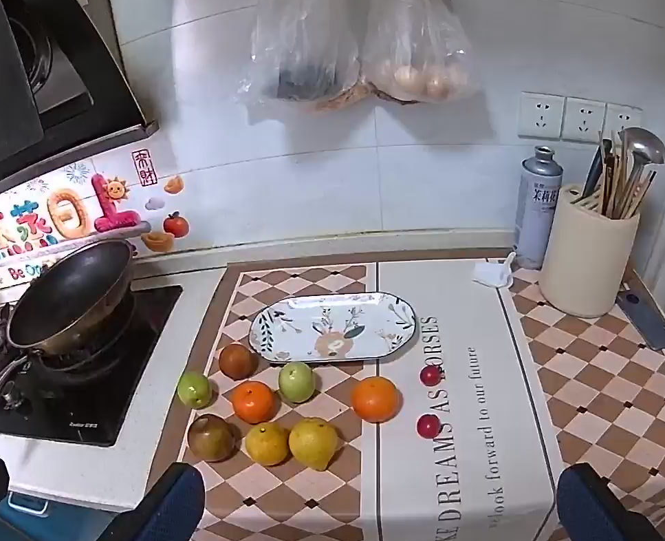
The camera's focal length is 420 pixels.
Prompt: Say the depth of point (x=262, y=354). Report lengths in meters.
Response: 0.669 meters.

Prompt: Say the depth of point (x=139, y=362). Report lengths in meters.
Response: 0.724 meters.

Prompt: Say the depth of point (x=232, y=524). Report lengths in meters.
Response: 0.476 meters.

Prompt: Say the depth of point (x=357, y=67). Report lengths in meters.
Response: 0.638 meters.

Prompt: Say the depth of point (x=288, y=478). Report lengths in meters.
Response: 0.506 meters.

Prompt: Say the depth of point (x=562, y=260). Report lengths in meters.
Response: 0.650 meters.

